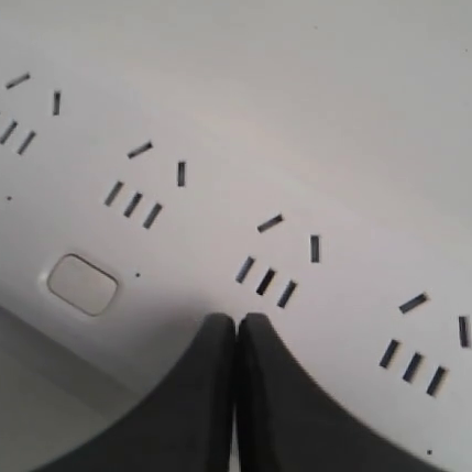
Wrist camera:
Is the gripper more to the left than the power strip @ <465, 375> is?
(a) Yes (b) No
a
